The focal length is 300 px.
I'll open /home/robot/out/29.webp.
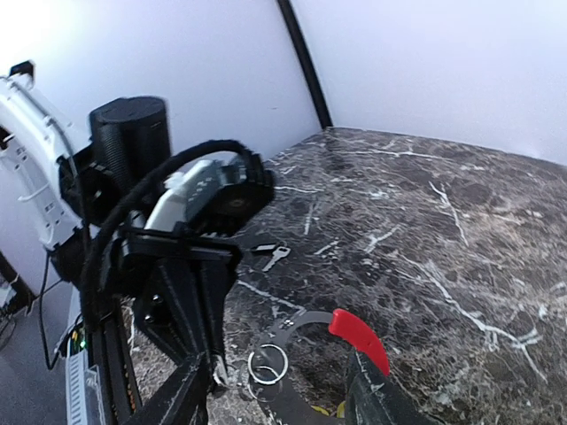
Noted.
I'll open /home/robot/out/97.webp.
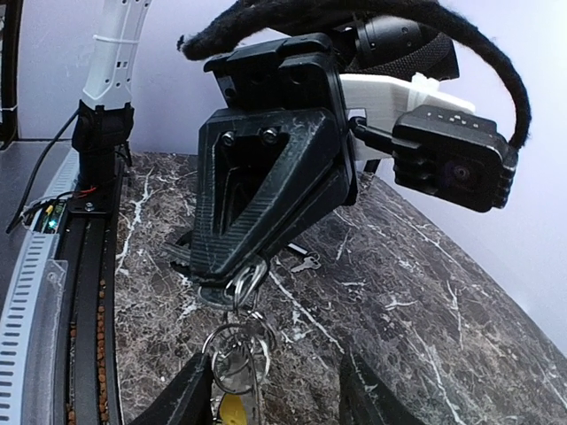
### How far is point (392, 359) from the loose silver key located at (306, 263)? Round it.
18 centimeters

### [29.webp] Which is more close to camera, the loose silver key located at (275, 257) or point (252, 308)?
point (252, 308)

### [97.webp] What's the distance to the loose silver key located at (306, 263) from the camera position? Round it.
43 centimeters

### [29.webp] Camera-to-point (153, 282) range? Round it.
18 centimeters

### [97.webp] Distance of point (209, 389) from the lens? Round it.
9 centimeters

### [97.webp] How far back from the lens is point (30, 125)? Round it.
51 centimeters

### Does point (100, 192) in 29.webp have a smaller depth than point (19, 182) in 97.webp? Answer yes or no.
yes

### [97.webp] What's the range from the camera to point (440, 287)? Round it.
47 centimeters

